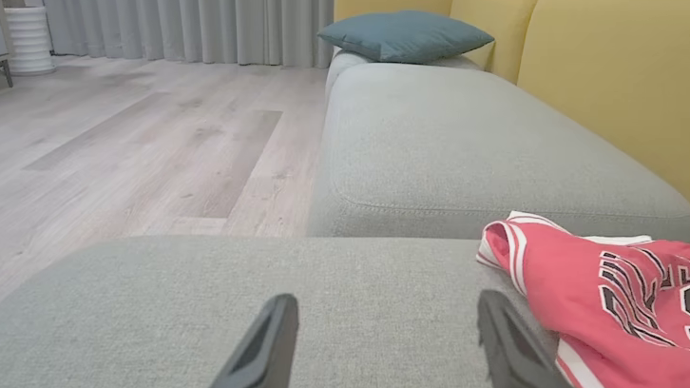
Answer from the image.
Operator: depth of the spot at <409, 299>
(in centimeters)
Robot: 32.6 centimeters, roughly.
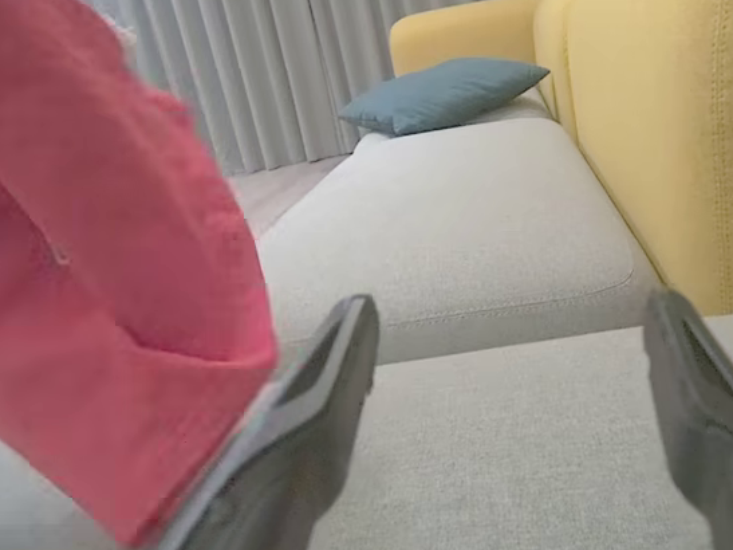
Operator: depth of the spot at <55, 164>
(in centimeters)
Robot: 31.1 centimeters, roughly.
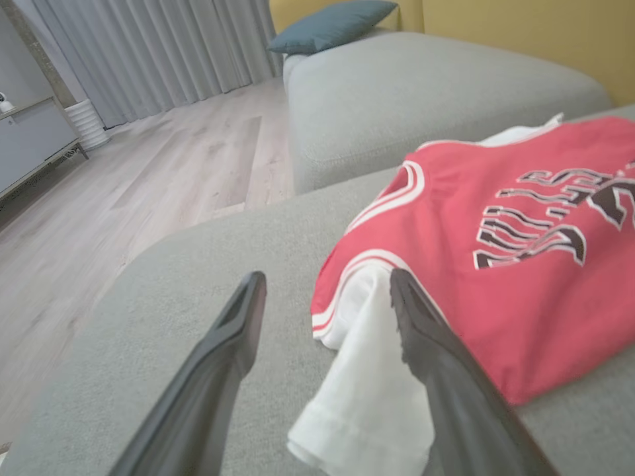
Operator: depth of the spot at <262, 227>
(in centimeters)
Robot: 34.8 centimeters, roughly.
